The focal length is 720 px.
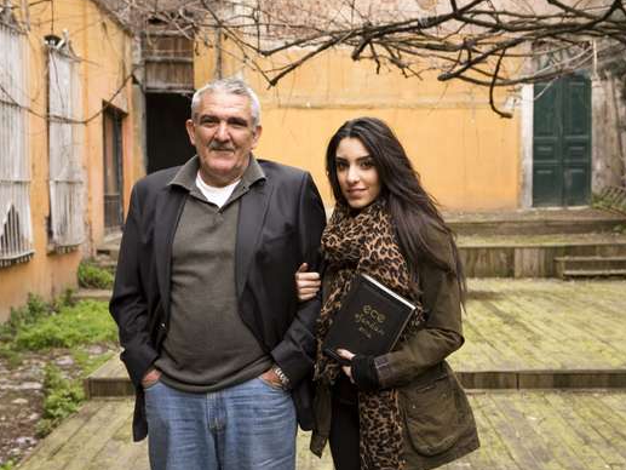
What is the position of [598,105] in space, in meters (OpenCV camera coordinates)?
(5.42, -2.45, 13.62)

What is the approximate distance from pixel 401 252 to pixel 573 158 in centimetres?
1244

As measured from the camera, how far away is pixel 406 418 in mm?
2226

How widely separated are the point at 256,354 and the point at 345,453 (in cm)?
46

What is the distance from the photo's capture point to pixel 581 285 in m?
9.56

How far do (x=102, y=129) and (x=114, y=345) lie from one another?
5.24 meters

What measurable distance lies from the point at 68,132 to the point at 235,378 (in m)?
7.81

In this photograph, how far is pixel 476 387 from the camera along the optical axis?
507cm

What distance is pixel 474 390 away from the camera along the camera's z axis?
199 inches

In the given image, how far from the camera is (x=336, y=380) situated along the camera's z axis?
2.30 meters

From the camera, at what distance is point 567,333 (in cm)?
638

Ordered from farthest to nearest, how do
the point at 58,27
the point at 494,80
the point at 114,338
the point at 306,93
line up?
the point at 306,93 > the point at 58,27 > the point at 114,338 > the point at 494,80

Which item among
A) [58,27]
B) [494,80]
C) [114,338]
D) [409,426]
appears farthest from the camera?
[58,27]

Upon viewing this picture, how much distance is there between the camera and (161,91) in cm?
1420

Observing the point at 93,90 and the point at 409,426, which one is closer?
the point at 409,426

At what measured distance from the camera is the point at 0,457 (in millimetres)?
4393

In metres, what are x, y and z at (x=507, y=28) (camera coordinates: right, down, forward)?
(0.90, -0.96, 3.33)

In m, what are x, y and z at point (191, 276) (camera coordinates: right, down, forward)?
(-0.37, 0.13, 2.22)

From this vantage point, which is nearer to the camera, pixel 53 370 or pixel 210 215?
pixel 210 215

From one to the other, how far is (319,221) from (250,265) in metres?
0.33

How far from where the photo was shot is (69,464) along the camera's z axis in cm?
382

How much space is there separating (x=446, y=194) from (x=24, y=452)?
33.2ft

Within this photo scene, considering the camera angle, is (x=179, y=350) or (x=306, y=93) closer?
(x=179, y=350)
